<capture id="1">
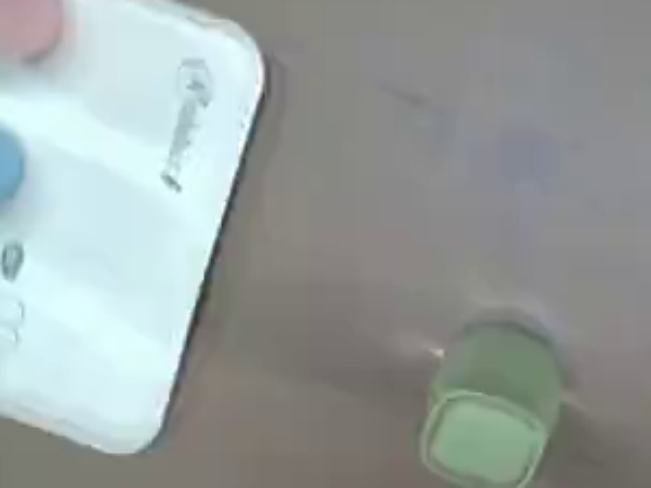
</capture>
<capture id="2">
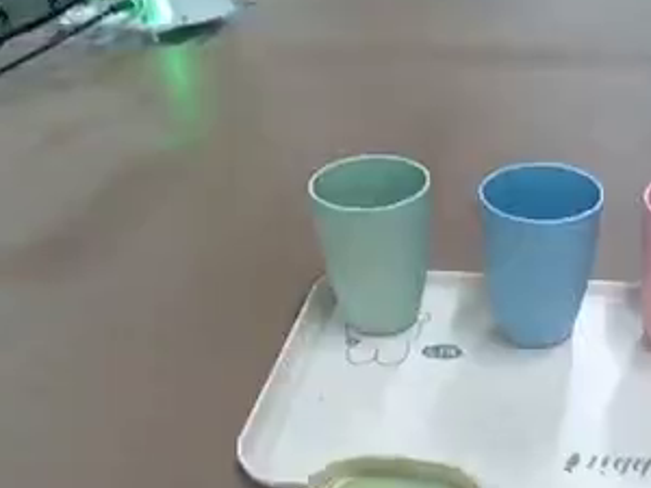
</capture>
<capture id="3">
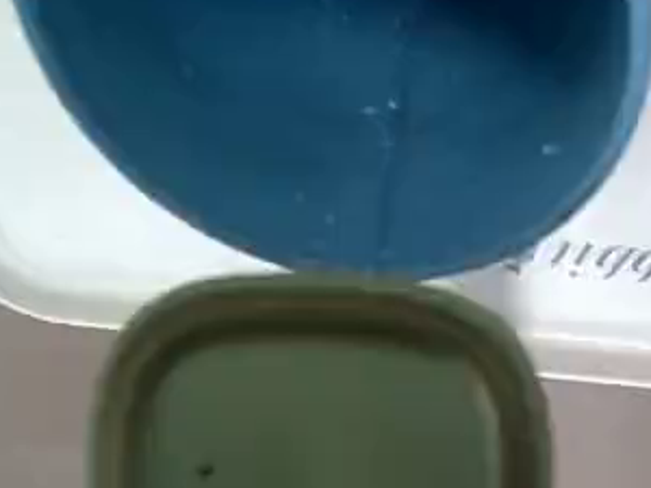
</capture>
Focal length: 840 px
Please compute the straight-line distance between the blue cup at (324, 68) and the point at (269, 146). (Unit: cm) 2.4
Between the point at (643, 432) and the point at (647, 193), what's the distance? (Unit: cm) 12.3
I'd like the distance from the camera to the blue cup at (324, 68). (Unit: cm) 16.1
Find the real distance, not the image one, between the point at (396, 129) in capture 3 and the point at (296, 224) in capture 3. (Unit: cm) 2.9
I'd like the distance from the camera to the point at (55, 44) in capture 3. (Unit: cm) 11.7
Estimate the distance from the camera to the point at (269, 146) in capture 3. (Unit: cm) 14.5
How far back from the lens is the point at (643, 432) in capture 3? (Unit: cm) 31.5
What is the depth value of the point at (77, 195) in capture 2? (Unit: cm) 82.1
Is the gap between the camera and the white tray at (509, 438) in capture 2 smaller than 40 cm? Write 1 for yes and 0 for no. 0
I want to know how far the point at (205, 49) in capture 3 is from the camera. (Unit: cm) 14.7
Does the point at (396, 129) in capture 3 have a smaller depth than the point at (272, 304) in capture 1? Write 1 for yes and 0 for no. 1
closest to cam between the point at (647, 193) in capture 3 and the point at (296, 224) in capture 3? point at (296, 224) in capture 3
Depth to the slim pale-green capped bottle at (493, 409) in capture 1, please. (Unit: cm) 33.0
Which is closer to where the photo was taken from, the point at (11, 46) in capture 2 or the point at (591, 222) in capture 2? point at (591, 222) in capture 2
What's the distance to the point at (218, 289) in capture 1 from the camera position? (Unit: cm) 60.2
